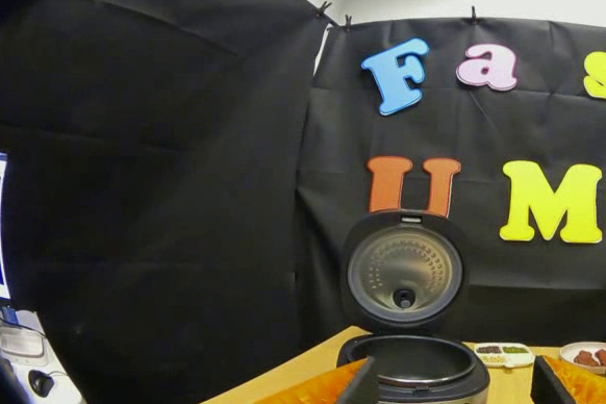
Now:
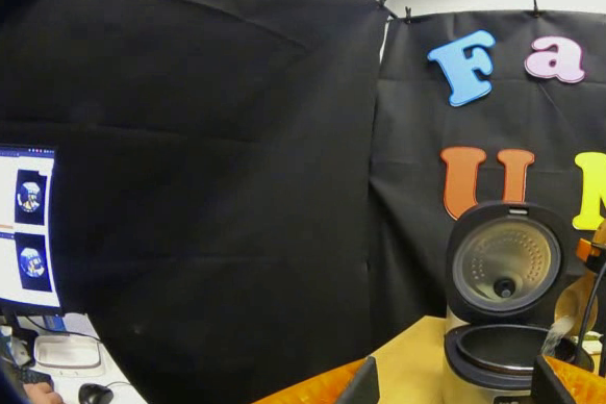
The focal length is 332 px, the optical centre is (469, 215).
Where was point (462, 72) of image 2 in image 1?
[394, 80]
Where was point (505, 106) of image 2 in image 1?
[434, 115]
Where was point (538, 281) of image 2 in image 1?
[440, 292]
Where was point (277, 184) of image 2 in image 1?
[205, 192]
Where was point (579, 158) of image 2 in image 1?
[507, 167]
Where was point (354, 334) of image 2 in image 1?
[284, 341]
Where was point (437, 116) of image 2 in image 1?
[366, 124]
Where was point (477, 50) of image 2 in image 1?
[410, 58]
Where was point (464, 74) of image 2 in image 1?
[396, 82]
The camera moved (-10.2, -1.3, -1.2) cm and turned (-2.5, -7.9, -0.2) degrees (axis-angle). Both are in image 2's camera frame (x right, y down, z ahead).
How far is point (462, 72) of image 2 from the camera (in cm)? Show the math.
Same point in image 1: (394, 80)
Lens distortion: too large to triangulate
Estimated depth ≈ 118.5 cm
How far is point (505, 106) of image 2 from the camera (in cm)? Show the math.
Same point in image 1: (434, 115)
Lens distortion: too large to triangulate
Estimated depth ≈ 116.4 cm
